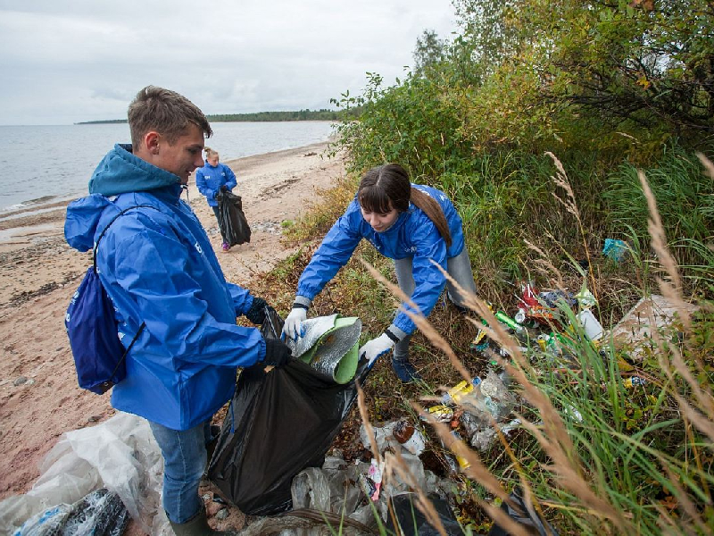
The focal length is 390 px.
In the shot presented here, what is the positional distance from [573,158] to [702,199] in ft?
4.61

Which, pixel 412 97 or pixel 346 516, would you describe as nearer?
pixel 346 516

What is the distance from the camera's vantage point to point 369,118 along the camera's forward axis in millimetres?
4574

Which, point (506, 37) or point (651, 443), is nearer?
point (651, 443)

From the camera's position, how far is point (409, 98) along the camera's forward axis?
4.44 meters

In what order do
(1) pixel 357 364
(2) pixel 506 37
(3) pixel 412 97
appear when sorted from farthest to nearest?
1. (2) pixel 506 37
2. (3) pixel 412 97
3. (1) pixel 357 364

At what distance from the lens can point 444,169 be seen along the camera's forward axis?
4.22 m

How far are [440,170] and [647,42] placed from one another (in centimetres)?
198

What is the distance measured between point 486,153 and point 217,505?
389cm

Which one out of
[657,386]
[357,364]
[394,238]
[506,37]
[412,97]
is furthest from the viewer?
[506,37]

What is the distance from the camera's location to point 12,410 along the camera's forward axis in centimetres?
314

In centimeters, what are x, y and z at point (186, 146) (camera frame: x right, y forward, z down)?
(-70, 161, -50)

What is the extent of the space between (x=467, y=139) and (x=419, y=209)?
2.18 m

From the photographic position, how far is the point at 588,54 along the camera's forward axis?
3.06 meters

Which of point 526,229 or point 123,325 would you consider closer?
point 123,325

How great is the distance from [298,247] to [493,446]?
411 cm

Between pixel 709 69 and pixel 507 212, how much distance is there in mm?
1734

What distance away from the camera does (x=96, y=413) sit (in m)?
2.96

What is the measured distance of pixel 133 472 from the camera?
2146mm

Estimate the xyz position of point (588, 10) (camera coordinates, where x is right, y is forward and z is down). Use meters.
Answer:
(1.85, 3.14, -2.06)

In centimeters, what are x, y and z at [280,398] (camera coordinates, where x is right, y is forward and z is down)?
(-35, 178, 59)

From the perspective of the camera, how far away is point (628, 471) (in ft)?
3.56

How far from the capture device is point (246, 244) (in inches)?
266
